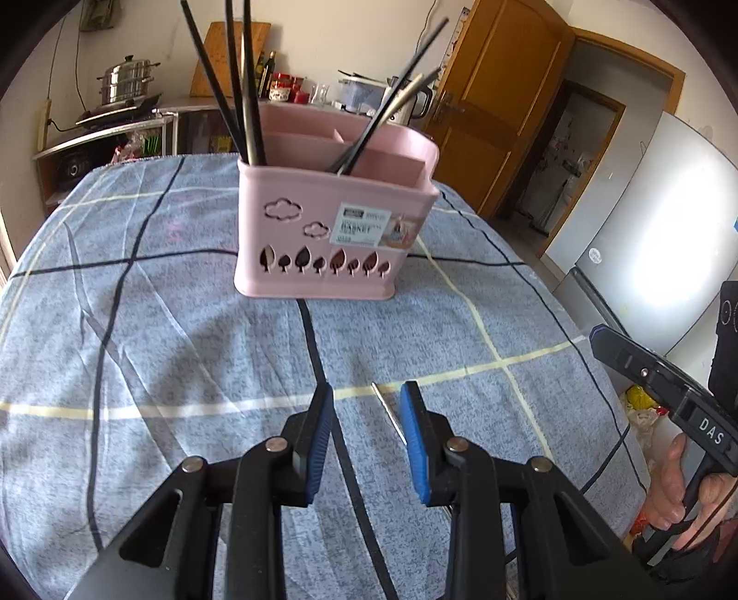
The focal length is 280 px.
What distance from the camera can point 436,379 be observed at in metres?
0.21

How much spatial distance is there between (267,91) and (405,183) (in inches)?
53.28

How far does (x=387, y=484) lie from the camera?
5.91 inches

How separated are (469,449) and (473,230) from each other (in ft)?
1.44

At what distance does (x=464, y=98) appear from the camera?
3.447ft

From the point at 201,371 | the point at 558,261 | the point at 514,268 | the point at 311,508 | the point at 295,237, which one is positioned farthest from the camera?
the point at 558,261

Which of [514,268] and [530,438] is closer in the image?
[530,438]

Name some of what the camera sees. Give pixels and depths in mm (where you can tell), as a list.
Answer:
- steel pot (127, 85)
- thin metal utensil (389, 413): 183 mm
- fridge (655, 249)
- pink utensil basket (318, 240): 200 mm
- table cloth (161, 323): 171 mm

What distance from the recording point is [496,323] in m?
0.28

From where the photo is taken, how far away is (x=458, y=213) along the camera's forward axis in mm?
482

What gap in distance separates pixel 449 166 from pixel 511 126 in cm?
50.6

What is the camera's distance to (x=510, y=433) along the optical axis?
19.6 cm

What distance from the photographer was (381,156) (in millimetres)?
200

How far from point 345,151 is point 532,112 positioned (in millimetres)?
1808

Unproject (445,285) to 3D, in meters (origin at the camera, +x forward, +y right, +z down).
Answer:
(0.304, 0.089, -0.036)

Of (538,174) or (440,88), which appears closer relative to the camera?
(440,88)

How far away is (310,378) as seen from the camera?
185mm

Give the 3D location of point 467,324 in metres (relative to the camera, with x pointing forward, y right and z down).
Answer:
(0.269, 0.102, 0.007)
